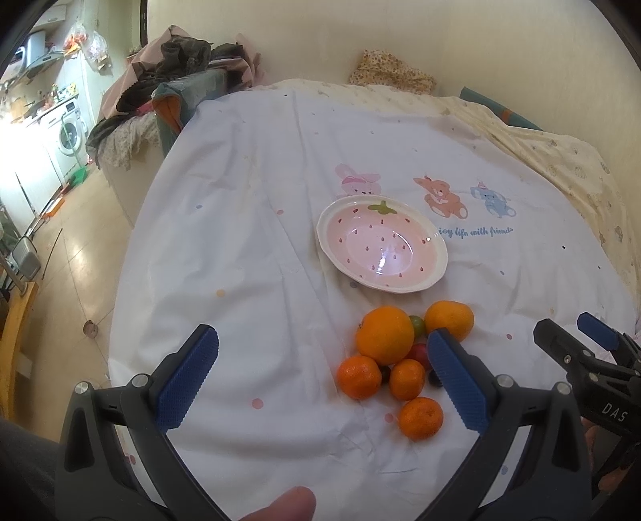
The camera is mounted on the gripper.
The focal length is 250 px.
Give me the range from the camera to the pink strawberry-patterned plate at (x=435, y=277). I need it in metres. Roughly 0.311 metres
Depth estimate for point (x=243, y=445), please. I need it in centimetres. Roughly 15.8 centimetres
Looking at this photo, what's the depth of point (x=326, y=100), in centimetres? Roughly 76.9 centimetres
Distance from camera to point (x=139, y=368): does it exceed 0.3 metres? No
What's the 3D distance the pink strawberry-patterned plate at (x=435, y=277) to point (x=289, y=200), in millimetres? Roughly 256 millimetres
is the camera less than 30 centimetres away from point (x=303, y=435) Yes
